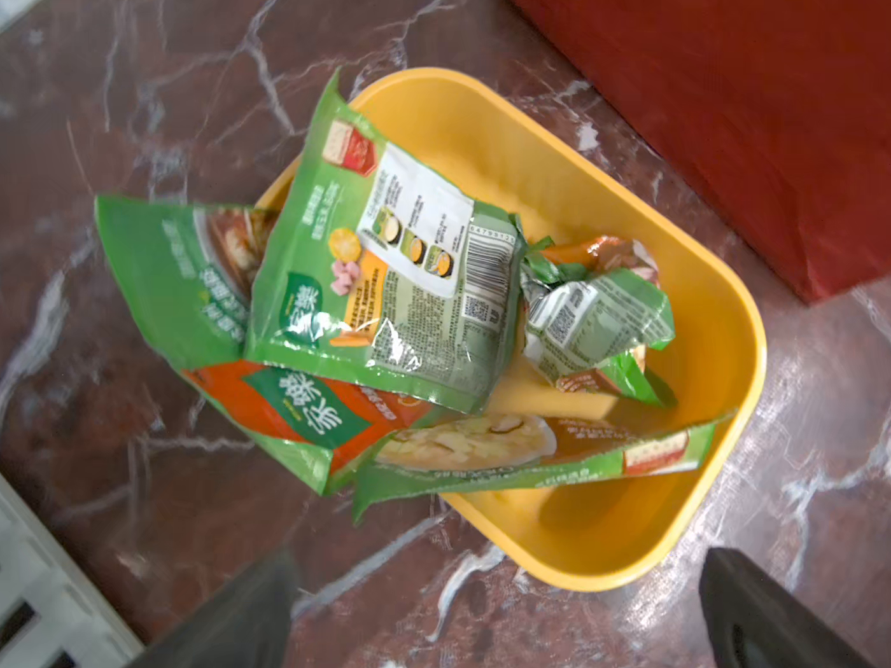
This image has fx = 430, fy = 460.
Are my fingertips within 0.08 m of the yellow tray at pixel x=590, y=534? (Y/N)
=> N
would 0.07 m of forward travel leave the gripper short of the green packet at pixel x=386, y=291
(Y/N)
=> Y
Give the up/down error between the gripper's forward axis and the green packet at pixel x=386, y=291, measured in the wrist camera view. [m] Digits only. Positive means up.
=> 0.007
how far left or right do the fingers have to go to be in line with the green packet at pixel x=386, y=291
[m] Digits only. Use signs: + is right.
=> -0.055
